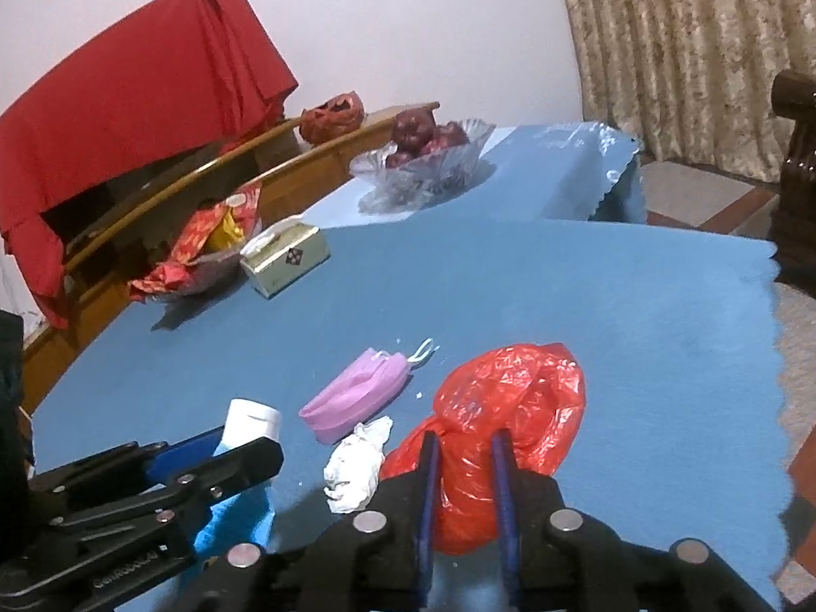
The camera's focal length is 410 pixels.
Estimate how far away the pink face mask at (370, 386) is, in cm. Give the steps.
True size ≈ 4.3 cm
Endpoints: (350, 364), (387, 405)
Size in pixels = √((387 − 350)² + (405 − 364)²) = 55 px
Depth = focal length × true size ÷ size in pixels = 410 × 4.3 ÷ 55 = 32.1 cm
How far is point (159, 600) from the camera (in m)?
0.203
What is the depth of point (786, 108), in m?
0.712
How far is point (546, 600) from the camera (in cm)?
6.2
